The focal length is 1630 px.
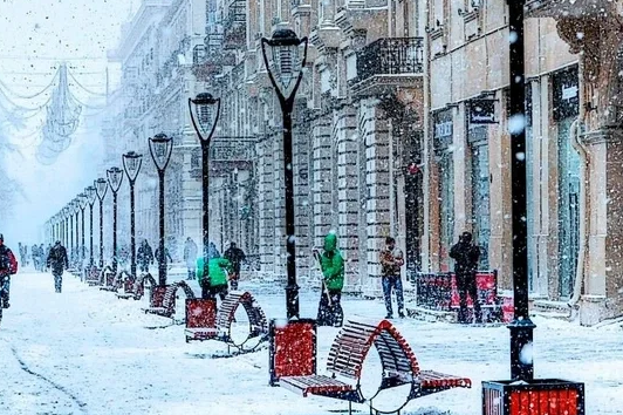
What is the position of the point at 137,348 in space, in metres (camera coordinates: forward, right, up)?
(24.75, -2.60, -2.11)

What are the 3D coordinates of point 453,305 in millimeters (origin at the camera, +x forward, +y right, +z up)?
(30166, 2634, -1812)

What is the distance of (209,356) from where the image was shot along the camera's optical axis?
22572 mm

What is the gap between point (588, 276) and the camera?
27798 mm

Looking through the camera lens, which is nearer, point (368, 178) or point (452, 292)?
point (452, 292)

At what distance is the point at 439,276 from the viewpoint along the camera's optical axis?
3156 cm

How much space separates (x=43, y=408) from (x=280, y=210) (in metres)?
39.8

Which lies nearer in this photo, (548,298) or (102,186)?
(548,298)

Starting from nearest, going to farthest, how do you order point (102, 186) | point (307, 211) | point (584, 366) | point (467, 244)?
point (584, 366), point (467, 244), point (307, 211), point (102, 186)

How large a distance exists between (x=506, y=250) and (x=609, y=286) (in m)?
5.51

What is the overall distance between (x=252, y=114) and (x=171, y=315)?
30377mm

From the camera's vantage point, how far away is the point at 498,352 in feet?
71.8

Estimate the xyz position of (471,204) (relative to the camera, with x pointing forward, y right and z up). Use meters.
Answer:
(35.21, 3.46, 0.06)

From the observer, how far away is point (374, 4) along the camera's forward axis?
43.1m

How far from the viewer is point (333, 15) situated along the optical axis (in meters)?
46.5

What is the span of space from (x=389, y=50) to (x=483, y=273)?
10151 millimetres

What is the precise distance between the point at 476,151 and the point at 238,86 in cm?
3407

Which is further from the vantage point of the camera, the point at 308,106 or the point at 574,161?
the point at 308,106

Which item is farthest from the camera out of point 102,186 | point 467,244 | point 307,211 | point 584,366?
point 102,186

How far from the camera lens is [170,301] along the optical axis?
109 feet

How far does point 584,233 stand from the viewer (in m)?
28.1

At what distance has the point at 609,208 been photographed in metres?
27.3

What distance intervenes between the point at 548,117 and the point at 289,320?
14.1 m
